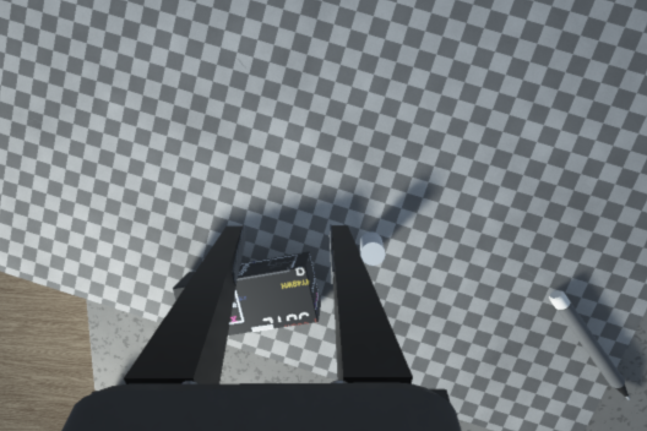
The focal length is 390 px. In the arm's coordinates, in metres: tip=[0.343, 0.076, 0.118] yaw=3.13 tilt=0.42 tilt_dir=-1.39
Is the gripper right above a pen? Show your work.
Pen: pixel (588, 341)
Going straight down, the gripper lands at: (311, 185)
Gap right in the picture ≈ 0.185 m
Gap up in the picture ≈ -0.102 m
Picture right, in the arm's axes = (cos(yaw), sin(yaw)) = (cos(3.13), sin(3.13)) = (-1.000, 0.012)
Picture up, in the arm's axes = (-sin(yaw), cos(yaw)) = (-0.012, -1.000)
Move = gap right * picture right + gap up * picture up = 0.185 * (-1.000, 0.012) + (-0.102) * (-0.012, -1.000) = (-0.184, 0.104) m
Target = tip + move = (0.343, 0.076) + (-0.184, 0.104) = (0.159, 0.180) m
Distance to move = sqrt((-0.184)^2 + 0.104^2) = 0.211 m
Lined up (within 0.02 m)? 0.211 >= 0.02, so no
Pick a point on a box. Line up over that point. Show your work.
Box: pixel (271, 294)
Going straight down, the gripper lands at: (311, 185)
Gap right in the picture ≈ -0.024 m
Gap up in the picture ≈ -0.067 m
Picture right, in the arm's axes = (cos(yaw), sin(yaw)) = (cos(3.13), sin(3.13)) = (-1.000, 0.012)
Picture up, in the arm's axes = (-sin(yaw), cos(yaw)) = (-0.012, -1.000)
Move = gap right * picture right + gap up * picture up = -0.024 * (-1.000, 0.012) + (-0.067) * (-0.012, -1.000) = (0.025, 0.067) m
Target = tip + move = (0.343, 0.076) + (0.025, 0.067) = (0.368, 0.143) m
Distance to move = sqrt(0.025^2 + 0.067^2) = 0.072 m
Already lined up (within 0.02 m)? 0.072 >= 0.02, so no
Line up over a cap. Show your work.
Cap: pixel (371, 249)
Going straight down, the gripper lands at: (311, 185)
Gap right in the picture ≈ 0.040 m
Gap up in the picture ≈ -0.037 m
Picture right, in the arm's axes = (cos(yaw), sin(yaw)) = (cos(3.13), sin(3.13)) = (-1.000, 0.012)
Picture up, in the arm's axes = (-sin(yaw), cos(yaw)) = (-0.012, -1.000)
Move = gap right * picture right + gap up * picture up = 0.040 * (-1.000, 0.012) + (-0.037) * (-0.012, -1.000) = (-0.040, 0.037) m
Target = tip + move = (0.343, 0.076) + (-0.040, 0.037) = (0.303, 0.113) m
Distance to move = sqrt((-0.040)^2 + 0.037^2) = 0.054 m
Already lined up (within 0.02 m)? 0.054 >= 0.02, so no
